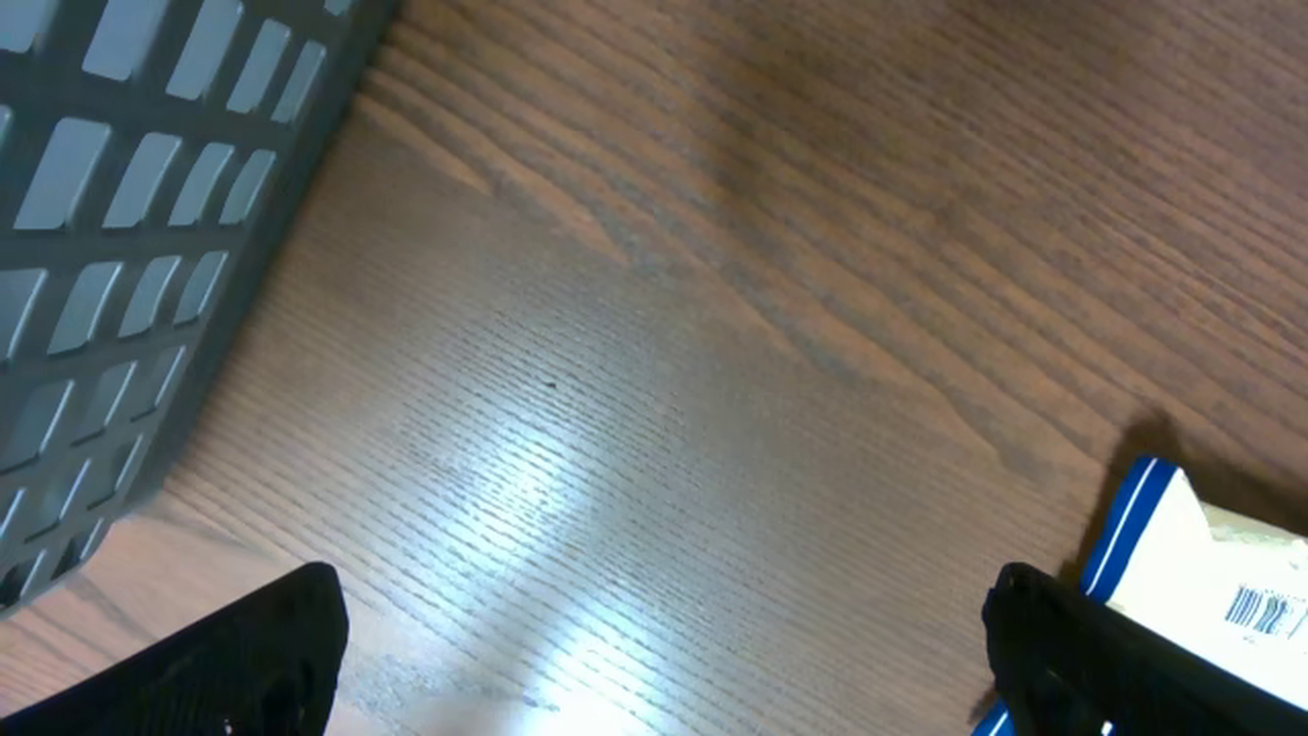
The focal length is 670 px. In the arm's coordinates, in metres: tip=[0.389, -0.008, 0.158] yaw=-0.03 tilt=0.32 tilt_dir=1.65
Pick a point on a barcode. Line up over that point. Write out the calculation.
Barcode: at (1264, 612)
Spot straight below the gripper: (672, 397)
Gap right in the image ≈ 0.234 m
Gap up in the image ≈ -0.080 m
Image right, in the arm's axes = (cos(yaw), sin(yaw)) = (cos(-0.03), sin(-0.03)) = (1.000, -0.030)
Image up, in the arm's axes = (-sin(yaw), cos(yaw)) = (0.030, 1.000)
Move = gap right · image right + gap up · image up = 0.234 · (1.000, -0.030) + (-0.080) · (0.030, 1.000) = (0.232, -0.087) m
New position = tip + move = (0.389, -0.008) + (0.232, -0.087) = (0.621, -0.095) m
Length of the move = √(0.232² + (-0.087)²) = 0.248 m
Lined up already (within 0.02 m)? 0.248 ≥ 0.02, so no
